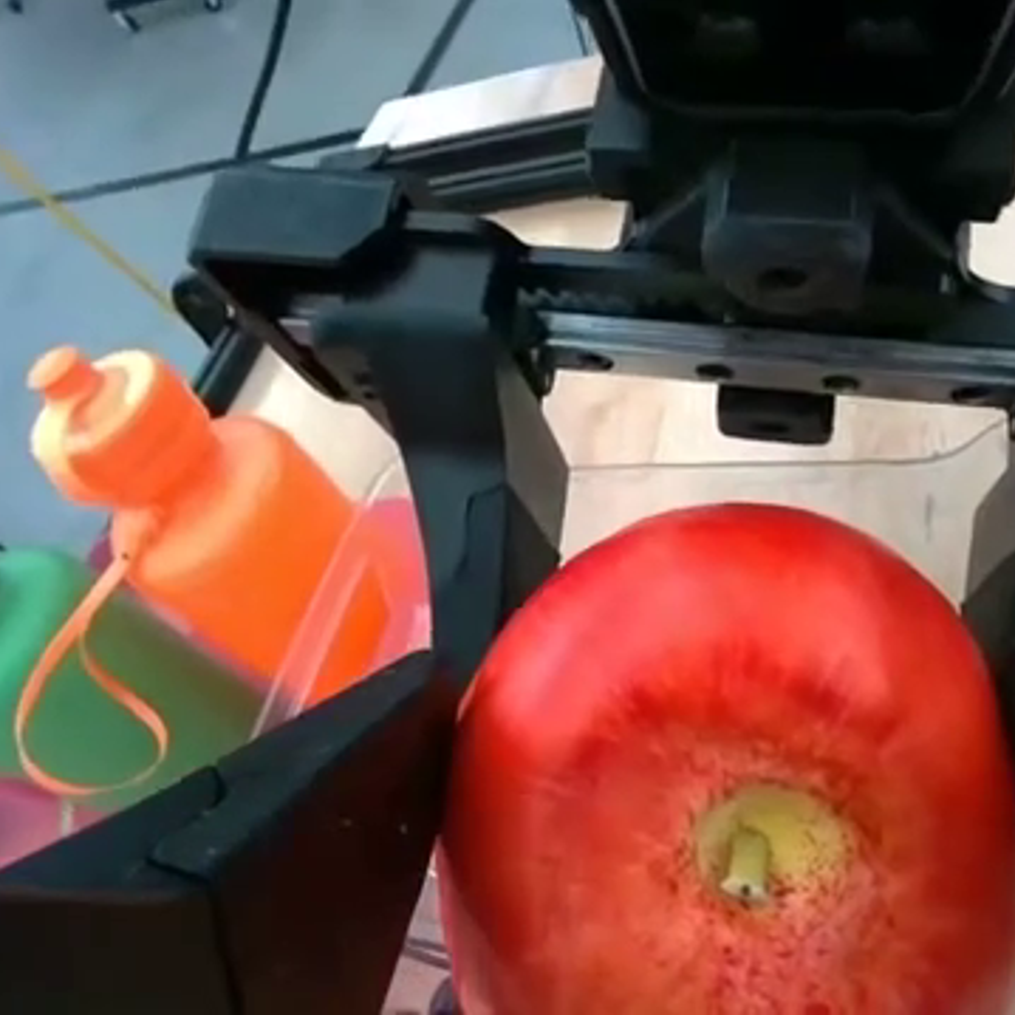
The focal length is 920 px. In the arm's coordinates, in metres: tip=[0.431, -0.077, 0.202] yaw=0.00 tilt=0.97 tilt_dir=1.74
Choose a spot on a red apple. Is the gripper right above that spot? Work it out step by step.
Red apple: pixel (736, 846)
Where the gripper would land: (725, 674)
Offset right in the image ≈ 0.002 m
Offset up in the image ≈ -0.022 m
Image right, in the arm's axes = (cos(yaw), sin(yaw)) = (cos(0.00), sin(0.00)) = (1.000, 0.000)
Image up, in the arm's axes = (-sin(yaw), cos(yaw)) = (0.000, 1.000)
Move = offset right · image right + offset up · image up = 0.002 · (1.000, 0.000) + (-0.022) · (0.000, 1.000) = (0.002, -0.022) m
New position = tip + move = (0.431, -0.077) + (0.002, -0.022) = (0.433, -0.099) m
Distance to move = √(0.002² + (-0.022)²) = 0.022 m
Lined up (within 0.02 m)? 0.022 ≥ 0.02, so no
